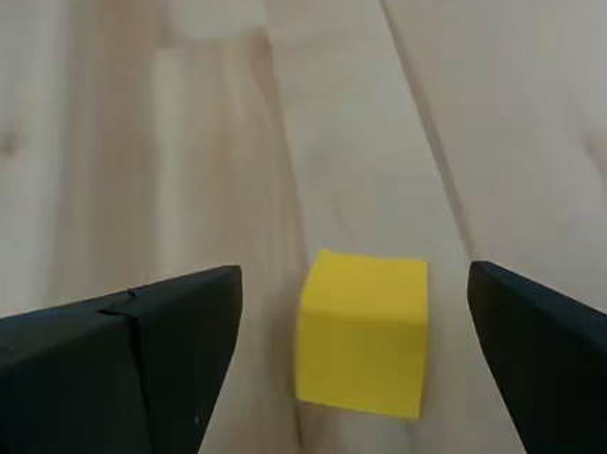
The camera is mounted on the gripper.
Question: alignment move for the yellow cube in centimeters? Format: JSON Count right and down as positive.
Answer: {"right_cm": 0.2, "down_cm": 0.8}

